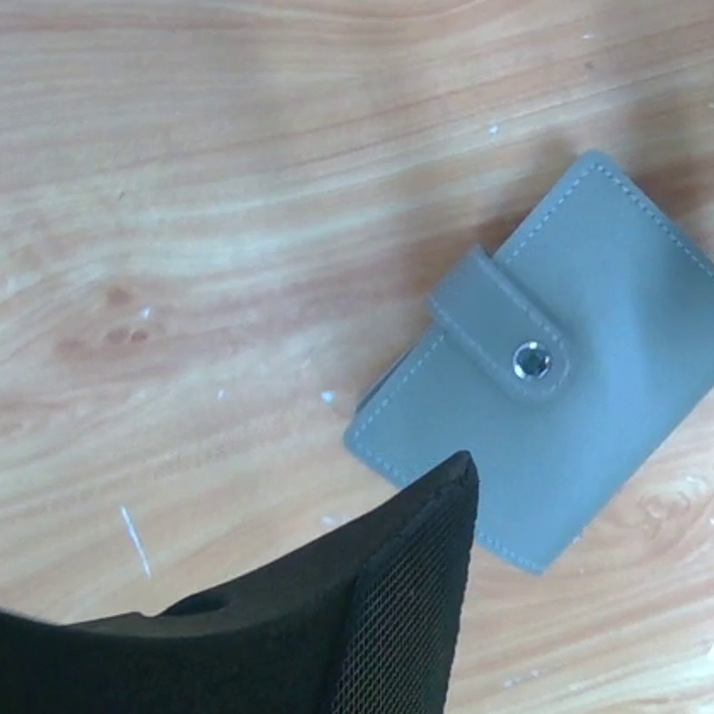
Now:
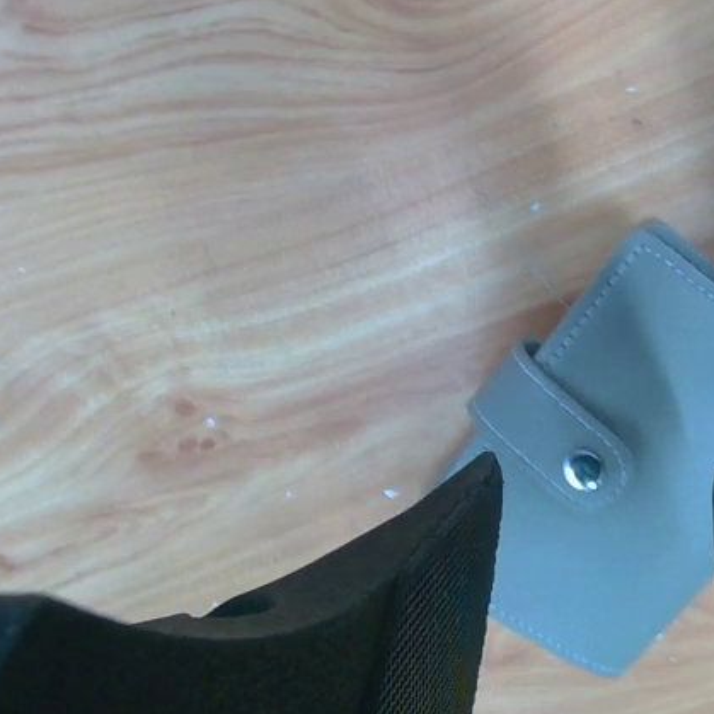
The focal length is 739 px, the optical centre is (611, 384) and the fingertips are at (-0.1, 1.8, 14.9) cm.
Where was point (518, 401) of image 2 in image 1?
[475, 295]
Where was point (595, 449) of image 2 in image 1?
[543, 342]
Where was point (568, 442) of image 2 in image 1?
[518, 335]
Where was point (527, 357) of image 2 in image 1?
[485, 256]
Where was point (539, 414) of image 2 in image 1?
[493, 309]
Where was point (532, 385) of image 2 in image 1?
[488, 282]
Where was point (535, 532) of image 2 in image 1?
[480, 422]
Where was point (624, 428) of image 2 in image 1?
[569, 325]
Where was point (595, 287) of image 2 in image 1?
[552, 197]
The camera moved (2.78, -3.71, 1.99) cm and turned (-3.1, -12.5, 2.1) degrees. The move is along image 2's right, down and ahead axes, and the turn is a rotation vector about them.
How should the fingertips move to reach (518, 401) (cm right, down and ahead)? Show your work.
In image 1: (475, 295)
Lens distortion: small
Without the rotation = (475, 295) rotated by (3.1, 12.5, -2.1) degrees = (633, 258)
Disparity in y = 258 - 401 = -143 px
Pixels from centre = 258 - 384 = -126 px
Depth = (focal length * move down - pixels from centre * move ahead) / disparity = (739 * (-3.71) - (-126) * 1.99) / (-143) = (-2741.69 - (-250.74)) / (-143) = -2490.95 / (-143) = 17.4 cm
Right of the camera = (x - centre x) * depth / focal length = (518 - 611) * 17.4 / 739 = -2.2 cm
Down from the camera = (y - centre y) * depth / focal length = (401 - 384) * 17.4 / 739 = 0.4 cm
Offset = (right, down, depth) - fingertips = (-2.2, 0.4, 17.4) - (-0.1, 1.8, 14.9) = (-2.1, -1.4, 2.5) cm
Between the fingers? no
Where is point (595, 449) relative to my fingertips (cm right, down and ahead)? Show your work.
In image 1: (543, 342)
Lens distortion: small
Without the rotation = (543, 342) rotated by (3.1, 12.5, -2.1) degrees = (703, 301)
Disparity in y = 301 - 449 = -148 px
Pixels from centre = 301 - 384 = -83 px
Depth = (focal length * move down - pixels from centre * move ahead) / disparity = (739 * (-3.71) - (-83) * 1.99) / (-148) = (-2741.69 - (-165.17)) / (-148) = -2576.52 / (-148) = 17.4 cm
Right of the camera = (x - centre x) * depth / focal length = (595 - 611) * 17.4 / 739 = -0.4 cm
Down from the camera = (y - centre y) * depth / focal length = (449 - 384) * 17.4 / 739 = 1.5 cm
Offset = (right, down, depth) - fingertips = (-0.4, 1.5, 17.4) - (-0.1, 1.8, 14.9) = (-0.3, -0.3, 2.5) cm
Between the fingers? no
